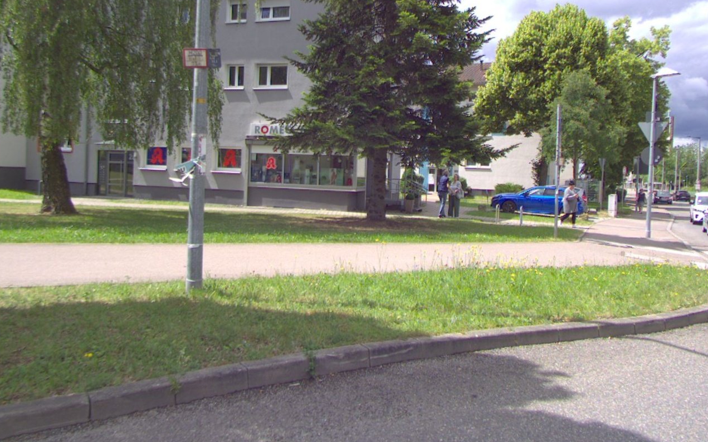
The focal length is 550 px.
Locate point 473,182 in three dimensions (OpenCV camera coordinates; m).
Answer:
(10.05, -3.18, 46.88)

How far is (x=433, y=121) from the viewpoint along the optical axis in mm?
15641

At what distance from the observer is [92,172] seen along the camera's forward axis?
25.3 m

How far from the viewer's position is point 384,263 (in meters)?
8.79

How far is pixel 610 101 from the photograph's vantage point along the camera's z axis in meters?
33.6

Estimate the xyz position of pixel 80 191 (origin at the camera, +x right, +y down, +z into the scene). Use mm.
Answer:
(-12913, -1330, 25559)

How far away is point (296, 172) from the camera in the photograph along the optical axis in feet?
77.1

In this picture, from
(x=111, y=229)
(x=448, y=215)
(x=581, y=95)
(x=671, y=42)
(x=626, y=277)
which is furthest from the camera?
(x=671, y=42)

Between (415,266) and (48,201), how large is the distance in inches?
467

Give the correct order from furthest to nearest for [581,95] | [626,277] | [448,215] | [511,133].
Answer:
[511,133] > [581,95] > [448,215] > [626,277]

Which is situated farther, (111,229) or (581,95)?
(581,95)

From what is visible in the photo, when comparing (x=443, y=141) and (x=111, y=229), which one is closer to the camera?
(x=111, y=229)

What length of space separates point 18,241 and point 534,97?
34460 mm

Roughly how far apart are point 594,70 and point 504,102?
590 cm

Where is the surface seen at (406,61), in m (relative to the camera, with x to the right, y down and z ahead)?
(1.50, -4.37, 15.55)

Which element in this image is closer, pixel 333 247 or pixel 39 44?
pixel 333 247

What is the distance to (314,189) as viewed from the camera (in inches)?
886

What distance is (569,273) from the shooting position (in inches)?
316

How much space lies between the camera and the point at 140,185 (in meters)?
24.6

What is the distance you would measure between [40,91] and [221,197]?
10363mm

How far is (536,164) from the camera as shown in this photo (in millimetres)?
44657

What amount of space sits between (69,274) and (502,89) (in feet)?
117

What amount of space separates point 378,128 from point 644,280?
8.03m
